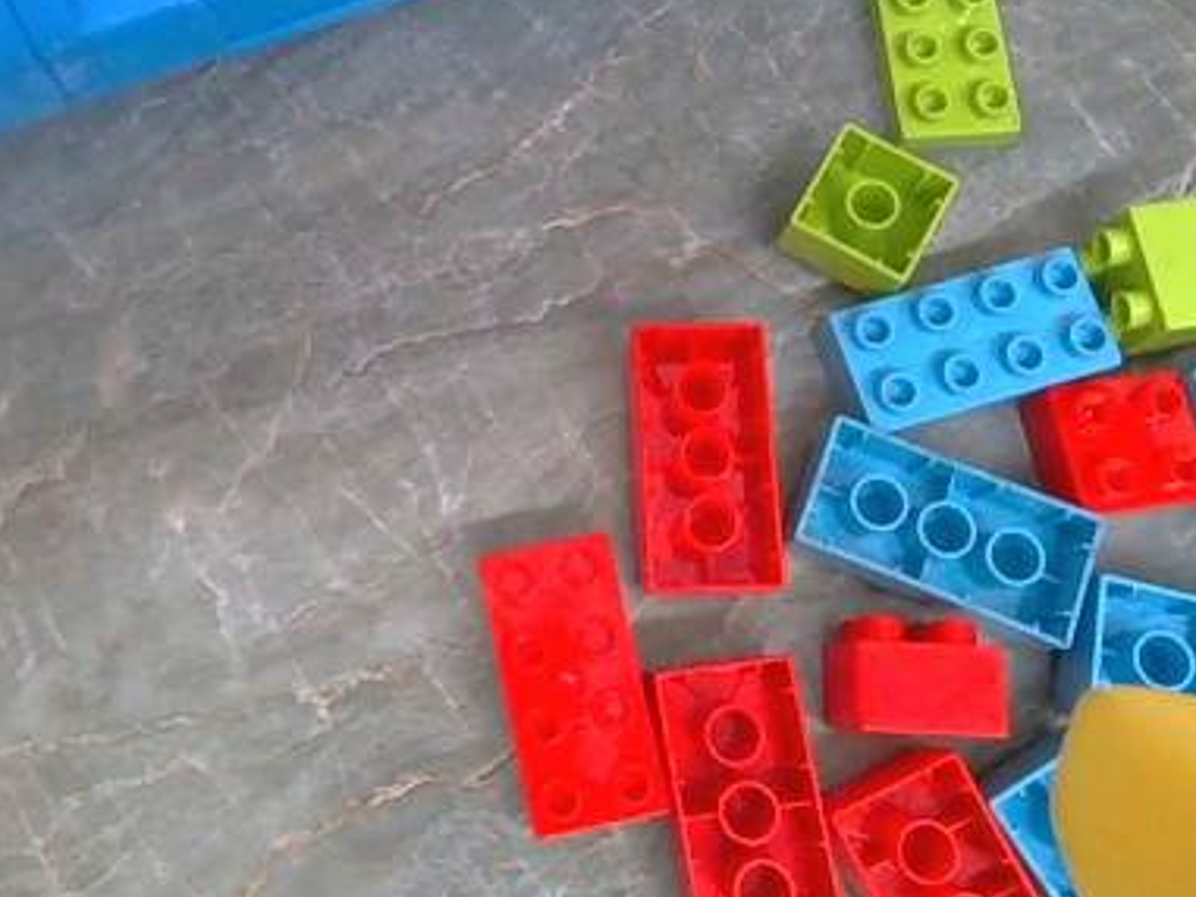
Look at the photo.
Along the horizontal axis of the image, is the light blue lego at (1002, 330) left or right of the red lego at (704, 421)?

right

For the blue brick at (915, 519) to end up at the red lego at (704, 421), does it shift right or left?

left

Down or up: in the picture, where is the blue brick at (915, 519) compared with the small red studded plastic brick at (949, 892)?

up

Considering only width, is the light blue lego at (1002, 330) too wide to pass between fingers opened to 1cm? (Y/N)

Y.

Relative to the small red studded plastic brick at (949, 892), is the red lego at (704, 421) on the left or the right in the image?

left

